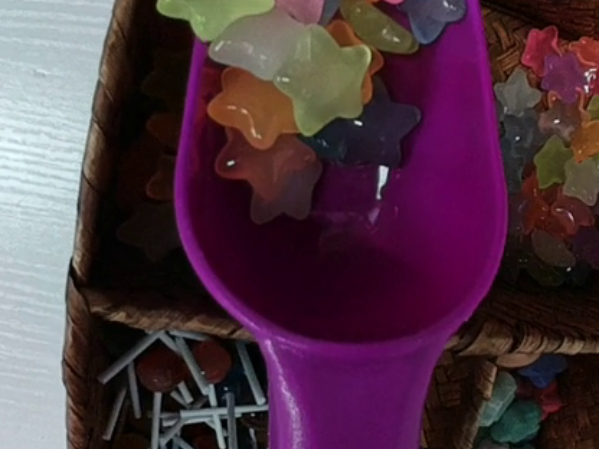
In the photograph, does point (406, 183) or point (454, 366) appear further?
point (454, 366)

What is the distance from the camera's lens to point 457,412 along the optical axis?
14.3cm

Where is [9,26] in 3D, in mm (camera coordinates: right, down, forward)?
(-102, -68, 143)

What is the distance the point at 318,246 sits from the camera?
0.098 m

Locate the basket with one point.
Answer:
(114, 128)

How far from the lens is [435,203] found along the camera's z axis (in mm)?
90

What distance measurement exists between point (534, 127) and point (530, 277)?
5.7cm

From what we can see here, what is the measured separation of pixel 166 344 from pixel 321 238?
0.232 ft

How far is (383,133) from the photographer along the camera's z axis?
0.099 meters

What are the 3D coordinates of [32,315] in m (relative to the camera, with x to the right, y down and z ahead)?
(-0.099, 0.033, 0.163)

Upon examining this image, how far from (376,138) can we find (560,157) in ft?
0.365

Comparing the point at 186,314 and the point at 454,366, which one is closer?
the point at 186,314

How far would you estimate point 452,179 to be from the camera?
0.288ft

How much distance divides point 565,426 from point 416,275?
16.0 centimetres

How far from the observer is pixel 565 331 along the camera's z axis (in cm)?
12.1

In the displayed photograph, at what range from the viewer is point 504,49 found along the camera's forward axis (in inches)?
6.43

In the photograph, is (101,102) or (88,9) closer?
(101,102)

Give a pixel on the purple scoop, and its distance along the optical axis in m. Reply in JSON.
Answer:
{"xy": [343, 245], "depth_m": 0.099}

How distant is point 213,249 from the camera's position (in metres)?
0.075
